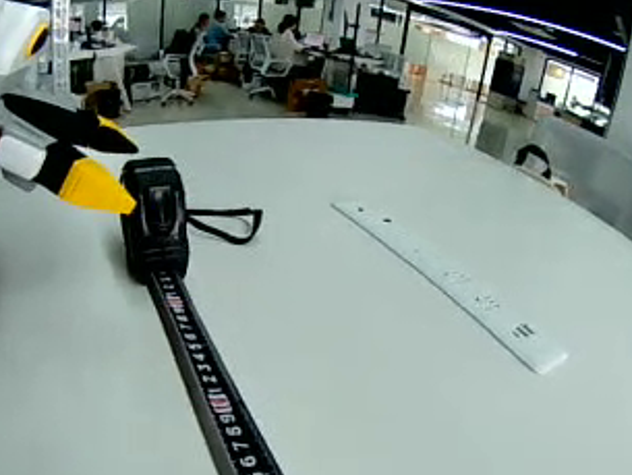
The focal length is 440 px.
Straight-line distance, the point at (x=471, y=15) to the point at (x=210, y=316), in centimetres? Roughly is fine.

Straight-line distance, the point at (x=471, y=15) to the point at (x=210, y=316): 703cm.

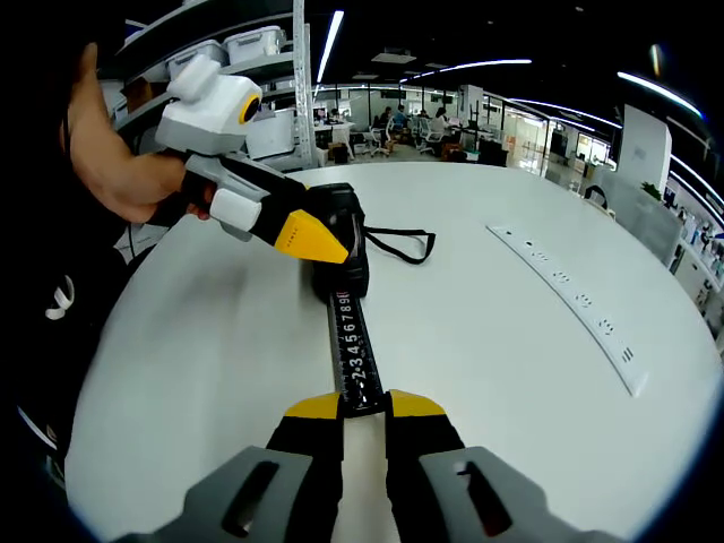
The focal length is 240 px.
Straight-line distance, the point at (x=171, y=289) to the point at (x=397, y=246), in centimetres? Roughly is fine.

Straight-line distance, the point at (x=171, y=289) to the point at (x=397, y=246): 29cm.

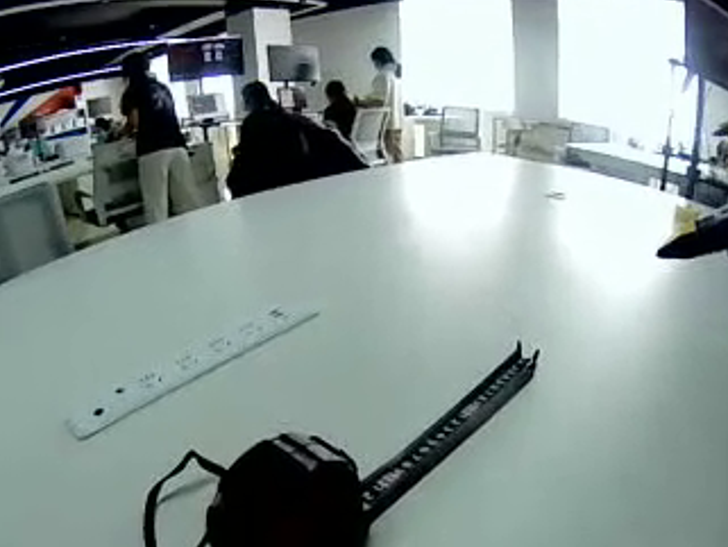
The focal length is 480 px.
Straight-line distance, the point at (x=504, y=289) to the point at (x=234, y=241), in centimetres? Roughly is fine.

Straight-line distance, the point at (x=504, y=289) to the point at (x=234, y=241): 47cm.

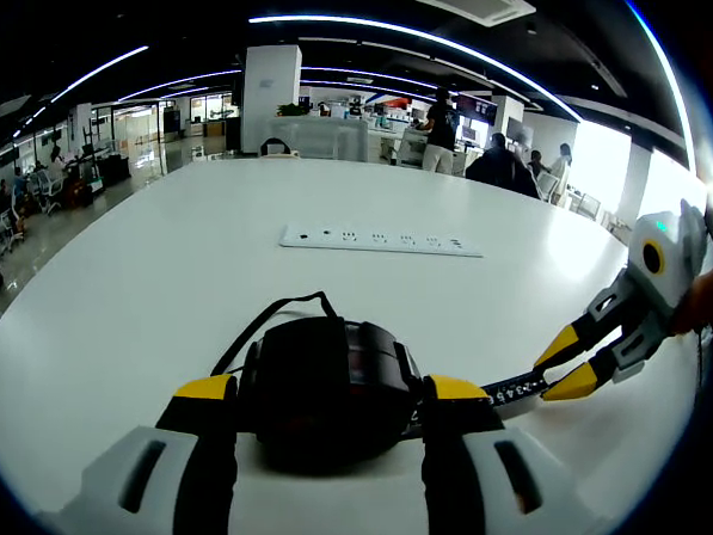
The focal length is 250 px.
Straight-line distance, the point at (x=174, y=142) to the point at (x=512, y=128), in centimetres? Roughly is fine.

Straight-line distance, the point at (x=174, y=142) to the point at (x=512, y=128): 690cm.

